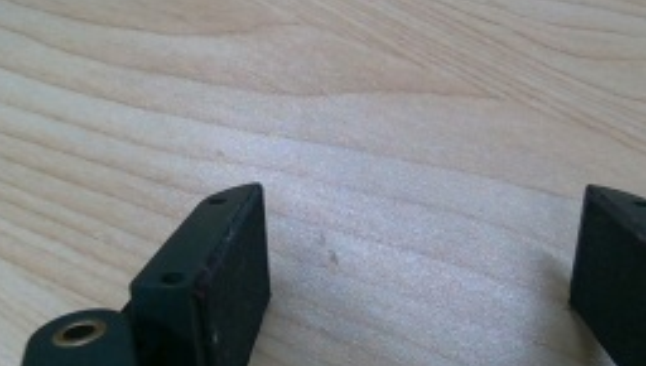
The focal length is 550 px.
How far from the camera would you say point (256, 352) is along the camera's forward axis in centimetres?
10.3

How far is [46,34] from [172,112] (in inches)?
1.72

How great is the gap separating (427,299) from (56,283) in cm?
7.3

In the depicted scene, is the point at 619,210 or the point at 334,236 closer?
the point at 619,210

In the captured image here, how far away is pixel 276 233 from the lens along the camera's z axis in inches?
4.50

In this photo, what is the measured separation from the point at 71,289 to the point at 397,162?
0.071 metres

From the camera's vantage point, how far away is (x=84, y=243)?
0.382ft

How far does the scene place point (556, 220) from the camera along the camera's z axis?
0.363ft

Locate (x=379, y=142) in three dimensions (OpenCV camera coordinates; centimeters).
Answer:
(1.3, -0.9, 12.4)

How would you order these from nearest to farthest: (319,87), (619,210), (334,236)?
(619,210) < (334,236) < (319,87)

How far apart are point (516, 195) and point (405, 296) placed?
0.109ft

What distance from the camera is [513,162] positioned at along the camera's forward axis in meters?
0.118

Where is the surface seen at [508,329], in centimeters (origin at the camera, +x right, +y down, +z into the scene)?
(3.5, 2.8, 10.0)

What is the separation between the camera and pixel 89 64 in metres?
0.141

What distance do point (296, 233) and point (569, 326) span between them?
0.187 feet

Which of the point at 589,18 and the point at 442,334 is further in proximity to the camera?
the point at 589,18

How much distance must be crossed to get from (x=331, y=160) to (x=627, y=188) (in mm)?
65

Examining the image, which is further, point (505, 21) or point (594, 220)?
point (505, 21)

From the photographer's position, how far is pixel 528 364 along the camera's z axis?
3.80 inches

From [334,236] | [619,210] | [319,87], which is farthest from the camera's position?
[319,87]

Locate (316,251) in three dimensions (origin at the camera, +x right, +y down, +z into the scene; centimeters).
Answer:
(-0.1, 1.4, 11.2)

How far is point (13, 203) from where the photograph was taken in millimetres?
122

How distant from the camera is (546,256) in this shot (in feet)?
0.351
